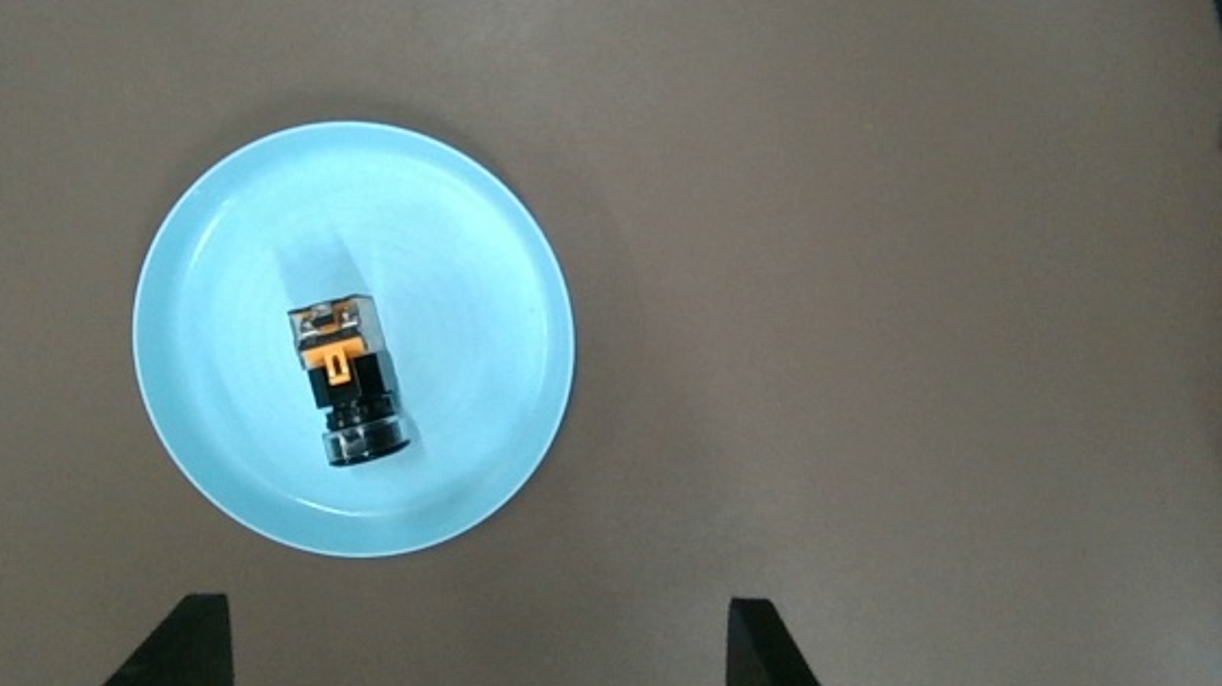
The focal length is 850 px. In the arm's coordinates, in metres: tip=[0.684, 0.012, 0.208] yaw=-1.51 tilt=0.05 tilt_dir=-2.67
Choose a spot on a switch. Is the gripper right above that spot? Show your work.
Switch: at (349, 384)
Going straight down, the gripper lands at: (499, 404)
Gap right in the picture ≈ -0.059 m
Gap up in the picture ≈ 0.017 m
Picture right, in the arm's axes = (cos(yaw), sin(yaw)) = (cos(-1.51), sin(-1.51)) = (0.061, -0.998)
Picture up, in the arm's axes = (-sin(yaw), cos(yaw)) = (0.998, 0.061)
Move = gap right × picture right + gap up × picture up = -0.059 × (0.061, -0.998) + 0.017 × (0.998, 0.061) = (0.013, 0.060) m
New position = tip + move = (0.684, 0.012) + (0.013, 0.060) = (0.697, 0.072) m
Distance to move = √(0.013² + 0.060²) = 0.061 m
Lined up (within 0.02 m)? 0.061 ≥ 0.02, so no
